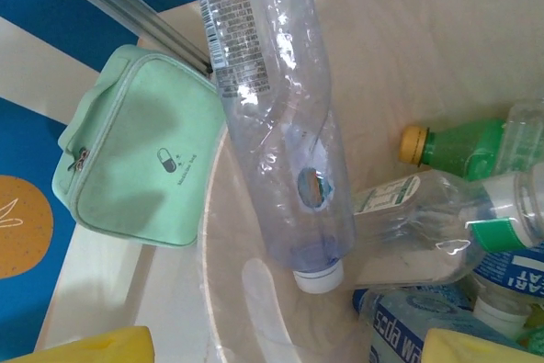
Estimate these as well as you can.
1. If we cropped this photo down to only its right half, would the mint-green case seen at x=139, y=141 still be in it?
no
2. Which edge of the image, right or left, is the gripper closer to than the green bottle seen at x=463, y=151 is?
left
